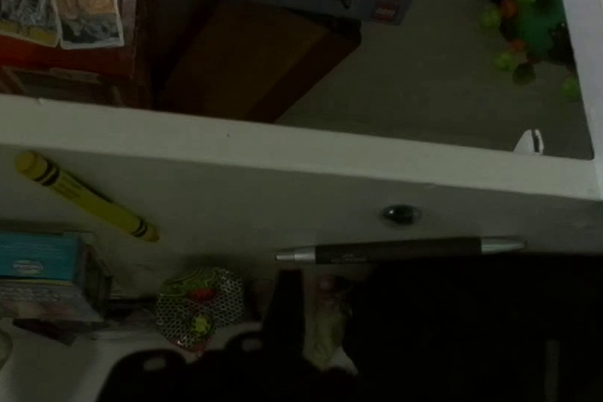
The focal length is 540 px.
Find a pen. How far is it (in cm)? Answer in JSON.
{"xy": [380, 252], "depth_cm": 29.6}
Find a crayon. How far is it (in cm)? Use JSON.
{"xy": [37, 168], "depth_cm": 20.0}
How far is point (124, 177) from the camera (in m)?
0.22
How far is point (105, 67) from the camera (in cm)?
37.7
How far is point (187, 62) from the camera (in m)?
0.55
